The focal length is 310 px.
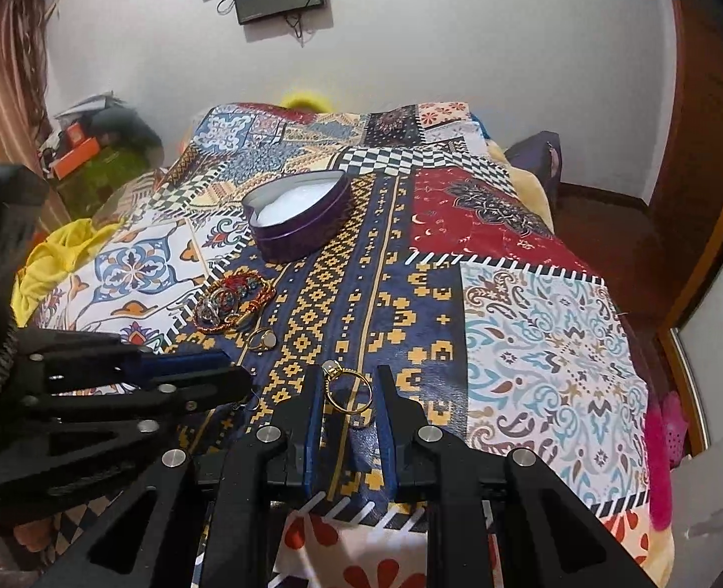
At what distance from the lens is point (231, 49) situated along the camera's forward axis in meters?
1.03

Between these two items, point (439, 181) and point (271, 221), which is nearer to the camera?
point (271, 221)

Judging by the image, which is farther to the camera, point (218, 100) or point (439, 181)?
point (218, 100)

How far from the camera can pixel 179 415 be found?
10.1cm

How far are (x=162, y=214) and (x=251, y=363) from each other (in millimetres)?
267

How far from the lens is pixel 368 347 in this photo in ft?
0.51

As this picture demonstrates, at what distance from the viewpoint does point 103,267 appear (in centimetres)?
22.9

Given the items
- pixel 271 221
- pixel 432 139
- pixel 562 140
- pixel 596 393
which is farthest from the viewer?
pixel 562 140

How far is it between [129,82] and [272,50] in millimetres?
914

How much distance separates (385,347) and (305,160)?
293mm

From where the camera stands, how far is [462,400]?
0.13 m

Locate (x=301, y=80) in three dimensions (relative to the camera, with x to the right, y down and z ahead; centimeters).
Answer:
(-26.2, -100.3, 117.3)

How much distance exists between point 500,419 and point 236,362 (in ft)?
0.47

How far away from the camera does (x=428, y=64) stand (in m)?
1.08

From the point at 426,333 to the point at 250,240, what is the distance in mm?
196

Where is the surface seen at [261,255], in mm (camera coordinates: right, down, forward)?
(-82, -32, 245)

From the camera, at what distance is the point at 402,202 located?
0.878 ft

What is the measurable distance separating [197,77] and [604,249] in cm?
218.7

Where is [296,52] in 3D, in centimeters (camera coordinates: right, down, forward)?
(-27.4, -110.6, 106.9)

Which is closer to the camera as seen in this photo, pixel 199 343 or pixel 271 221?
pixel 199 343

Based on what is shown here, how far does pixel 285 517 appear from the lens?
0.320 feet

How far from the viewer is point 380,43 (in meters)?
1.02

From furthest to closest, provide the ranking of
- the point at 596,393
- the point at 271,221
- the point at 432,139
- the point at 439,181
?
the point at 432,139, the point at 439,181, the point at 271,221, the point at 596,393
